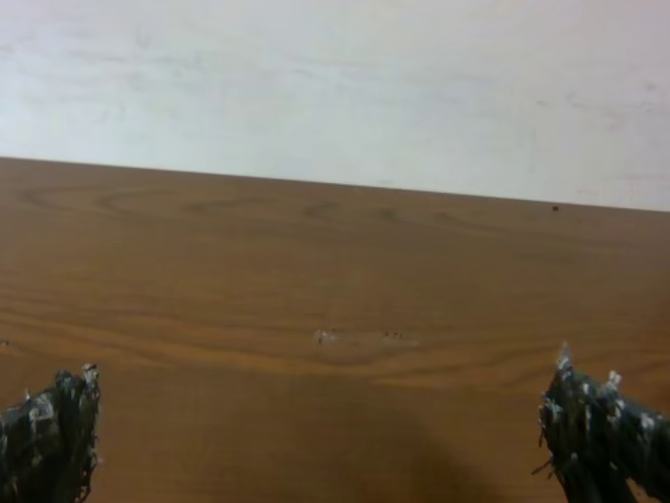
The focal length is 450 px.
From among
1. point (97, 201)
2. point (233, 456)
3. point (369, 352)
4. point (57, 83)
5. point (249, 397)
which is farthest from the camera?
point (57, 83)

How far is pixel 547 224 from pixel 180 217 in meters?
0.446

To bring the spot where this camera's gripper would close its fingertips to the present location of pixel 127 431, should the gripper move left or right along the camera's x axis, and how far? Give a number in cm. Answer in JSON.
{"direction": "left", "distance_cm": 12.0}

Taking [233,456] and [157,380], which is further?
[157,380]

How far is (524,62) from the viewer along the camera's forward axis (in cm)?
54.5

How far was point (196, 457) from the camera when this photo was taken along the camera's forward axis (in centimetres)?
25.9

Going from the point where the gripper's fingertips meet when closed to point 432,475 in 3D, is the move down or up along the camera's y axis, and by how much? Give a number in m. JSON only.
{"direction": "down", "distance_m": 0.097}

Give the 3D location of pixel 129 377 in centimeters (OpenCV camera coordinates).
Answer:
(-14.1, 8.6, 30.1)

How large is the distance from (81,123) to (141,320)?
0.356 metres

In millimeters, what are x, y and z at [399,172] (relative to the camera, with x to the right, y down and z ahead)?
(86, -105, 609)

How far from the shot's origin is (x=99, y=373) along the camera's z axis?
301 millimetres

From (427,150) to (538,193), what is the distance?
16.7cm

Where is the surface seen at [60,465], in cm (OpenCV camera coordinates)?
(-5.1, 4.0, 8.1)

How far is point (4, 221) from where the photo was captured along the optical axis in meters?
0.450

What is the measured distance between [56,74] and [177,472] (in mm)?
515

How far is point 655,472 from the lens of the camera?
0.068 m

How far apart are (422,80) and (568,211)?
26.7cm

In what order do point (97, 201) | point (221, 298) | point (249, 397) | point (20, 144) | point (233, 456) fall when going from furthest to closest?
point (20, 144) > point (97, 201) > point (221, 298) > point (249, 397) > point (233, 456)

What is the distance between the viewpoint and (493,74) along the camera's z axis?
0.551 meters

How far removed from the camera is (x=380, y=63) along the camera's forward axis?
54.2 centimetres

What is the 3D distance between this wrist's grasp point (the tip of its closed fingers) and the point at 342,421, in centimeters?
21.3

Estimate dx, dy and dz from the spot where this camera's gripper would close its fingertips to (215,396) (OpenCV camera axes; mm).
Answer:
(-74, 62, 203)

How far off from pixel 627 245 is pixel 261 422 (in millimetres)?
491

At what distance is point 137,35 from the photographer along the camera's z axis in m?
0.518

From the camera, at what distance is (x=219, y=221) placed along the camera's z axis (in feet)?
1.628

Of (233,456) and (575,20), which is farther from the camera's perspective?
(575,20)

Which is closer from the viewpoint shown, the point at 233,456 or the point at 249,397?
the point at 233,456
